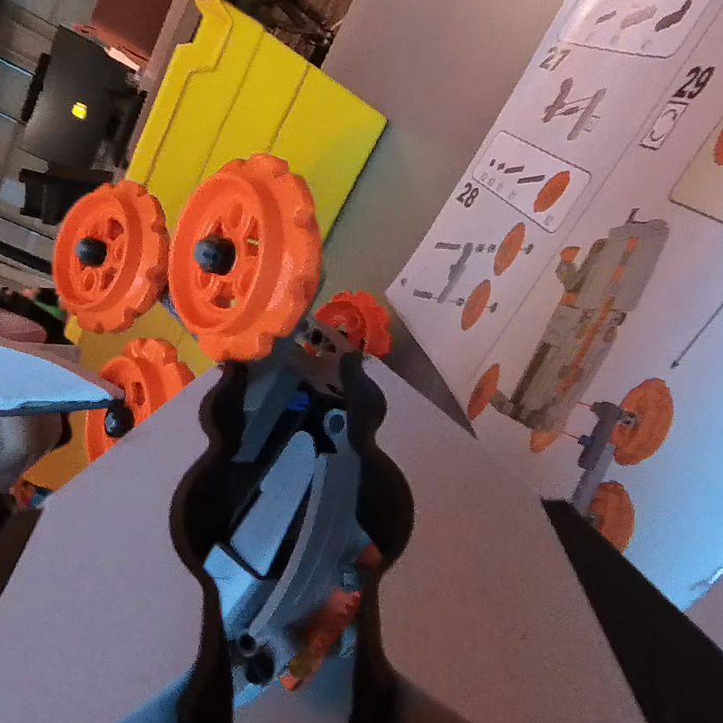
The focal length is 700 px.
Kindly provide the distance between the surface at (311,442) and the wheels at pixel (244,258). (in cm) 6 centimeters
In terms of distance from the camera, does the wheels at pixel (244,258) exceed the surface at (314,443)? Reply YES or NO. NO
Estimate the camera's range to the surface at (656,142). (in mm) 181 millimeters
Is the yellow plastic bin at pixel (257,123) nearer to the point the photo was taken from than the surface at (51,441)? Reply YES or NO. NO
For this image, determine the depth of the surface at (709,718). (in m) 0.07 meters
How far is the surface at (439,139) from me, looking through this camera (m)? 0.31 meters
